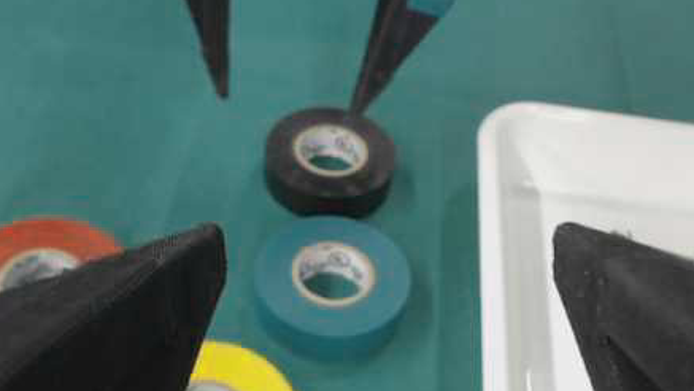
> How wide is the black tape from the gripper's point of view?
Approximately 6.2 cm.
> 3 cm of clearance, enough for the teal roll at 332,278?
No.
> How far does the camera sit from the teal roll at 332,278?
Approximately 47.5 cm.
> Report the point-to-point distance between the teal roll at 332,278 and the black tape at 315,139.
Approximately 7.6 cm.
